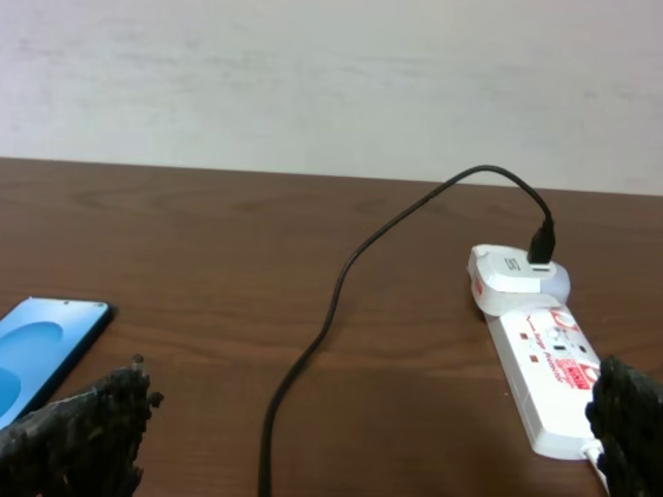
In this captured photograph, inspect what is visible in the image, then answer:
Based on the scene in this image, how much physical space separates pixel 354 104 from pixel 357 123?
0.025 meters

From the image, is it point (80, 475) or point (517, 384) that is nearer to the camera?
point (80, 475)

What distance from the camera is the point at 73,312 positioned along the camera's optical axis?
0.352 meters

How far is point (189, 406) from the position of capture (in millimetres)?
292

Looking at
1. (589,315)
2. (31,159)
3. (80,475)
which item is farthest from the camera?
(31,159)

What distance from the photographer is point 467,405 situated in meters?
0.291

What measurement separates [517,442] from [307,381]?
13.9 cm

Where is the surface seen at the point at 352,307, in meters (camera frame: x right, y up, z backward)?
(0.019, -0.049, -0.377)

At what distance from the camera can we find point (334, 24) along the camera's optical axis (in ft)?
1.689

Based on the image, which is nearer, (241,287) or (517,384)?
(517,384)

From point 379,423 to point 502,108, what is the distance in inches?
16.93

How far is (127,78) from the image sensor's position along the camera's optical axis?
56.9cm

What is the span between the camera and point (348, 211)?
0.523 m

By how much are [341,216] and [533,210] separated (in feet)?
0.778

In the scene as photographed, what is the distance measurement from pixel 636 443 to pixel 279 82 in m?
0.547

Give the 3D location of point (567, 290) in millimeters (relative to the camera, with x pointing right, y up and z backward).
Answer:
(181, -32, -333)

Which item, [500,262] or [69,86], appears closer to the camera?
[500,262]

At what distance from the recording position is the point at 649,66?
0.505 m

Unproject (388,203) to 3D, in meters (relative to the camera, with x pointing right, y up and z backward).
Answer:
(0.071, 0.055, -0.542)

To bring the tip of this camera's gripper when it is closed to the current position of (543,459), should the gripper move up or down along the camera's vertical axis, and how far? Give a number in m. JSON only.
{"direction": "down", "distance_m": 0.091}

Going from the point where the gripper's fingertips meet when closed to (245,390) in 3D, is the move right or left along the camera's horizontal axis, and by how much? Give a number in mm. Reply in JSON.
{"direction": "left", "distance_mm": 63}

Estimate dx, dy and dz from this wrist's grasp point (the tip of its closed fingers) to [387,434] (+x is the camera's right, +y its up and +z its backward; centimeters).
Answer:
(2.9, -8.0, -17.9)

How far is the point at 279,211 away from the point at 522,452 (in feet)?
1.156

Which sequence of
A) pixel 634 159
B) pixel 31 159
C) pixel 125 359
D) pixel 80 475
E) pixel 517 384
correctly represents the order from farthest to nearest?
1. pixel 31 159
2. pixel 634 159
3. pixel 125 359
4. pixel 517 384
5. pixel 80 475

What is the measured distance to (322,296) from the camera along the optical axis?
15.35 inches

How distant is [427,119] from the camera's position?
56.1cm

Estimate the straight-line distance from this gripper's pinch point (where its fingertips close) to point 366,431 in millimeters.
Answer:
198
